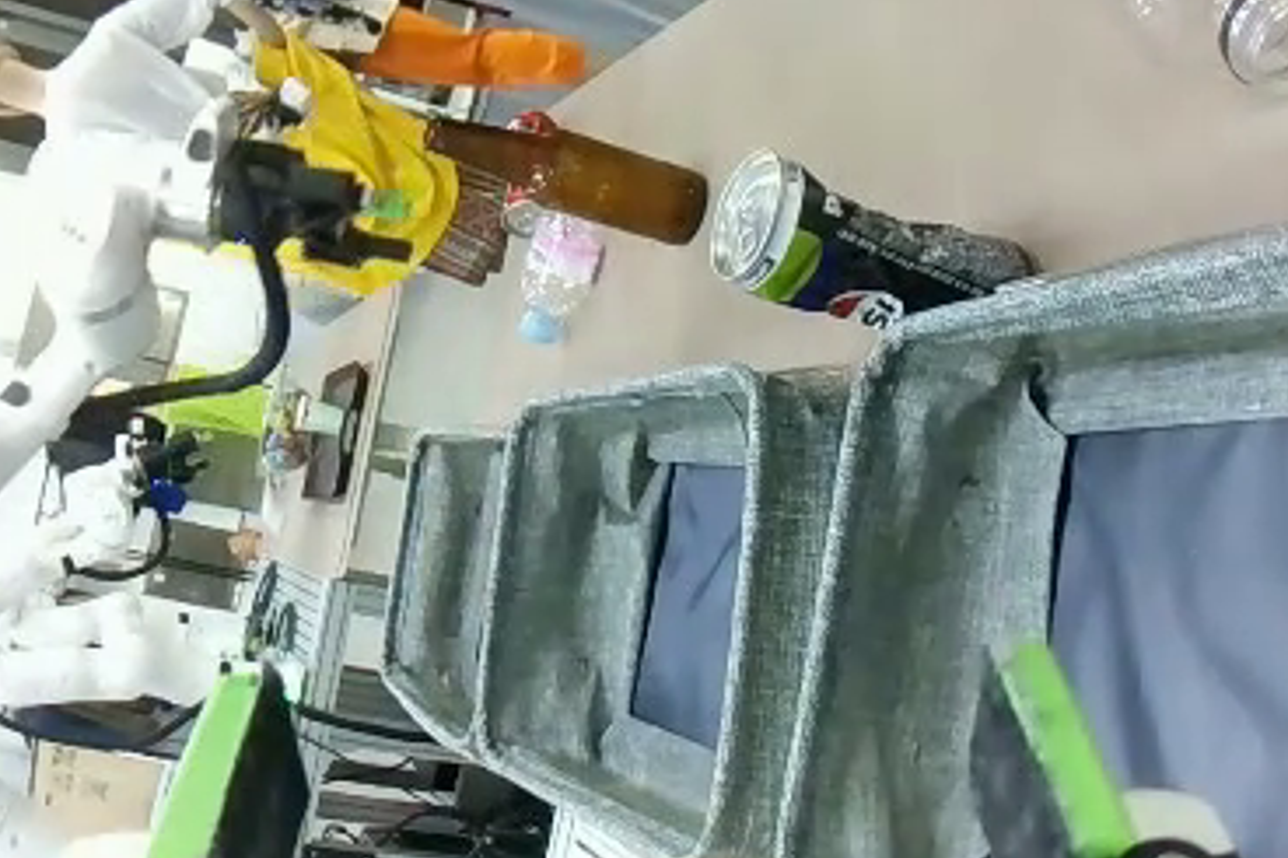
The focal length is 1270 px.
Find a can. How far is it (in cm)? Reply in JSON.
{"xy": [796, 243], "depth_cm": 47.1}
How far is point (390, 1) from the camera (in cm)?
243.1
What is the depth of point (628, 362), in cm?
91.6
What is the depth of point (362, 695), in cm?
231.6
